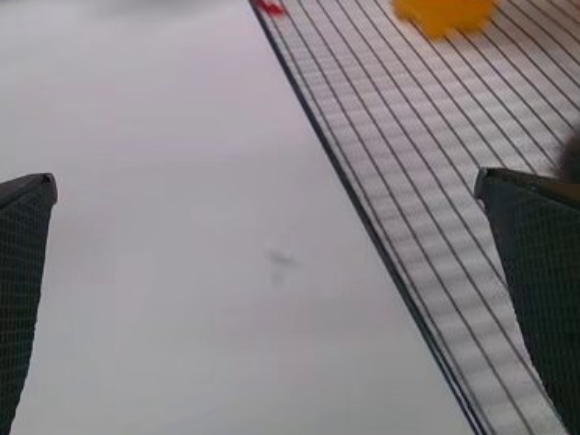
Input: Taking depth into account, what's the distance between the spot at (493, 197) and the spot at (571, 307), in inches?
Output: 1.0in or so.
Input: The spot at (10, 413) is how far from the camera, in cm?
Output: The spot at (10, 413) sits about 7.6cm away.
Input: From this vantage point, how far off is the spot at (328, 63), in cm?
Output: 36.4cm.
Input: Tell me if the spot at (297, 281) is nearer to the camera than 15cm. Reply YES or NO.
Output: NO
